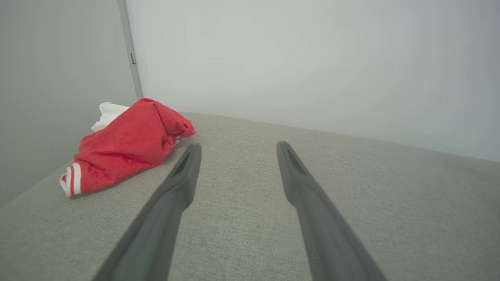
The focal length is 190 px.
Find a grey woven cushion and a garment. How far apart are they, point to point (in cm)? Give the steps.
Grey woven cushion: pixel (414, 195), depth ≈ 29.0 cm
Garment: pixel (127, 147), depth ≈ 28.1 cm
Difference in the image plane ≈ 44.6 cm
Depth difference = 29.0 - 28.1 = 0.9 cm
Total distance = √(difference in the image plane² + depth difference²) = √(44.6² + 0.9²) = 44.6 cm
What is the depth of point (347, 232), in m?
0.059
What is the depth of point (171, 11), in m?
0.594
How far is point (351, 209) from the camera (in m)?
0.259
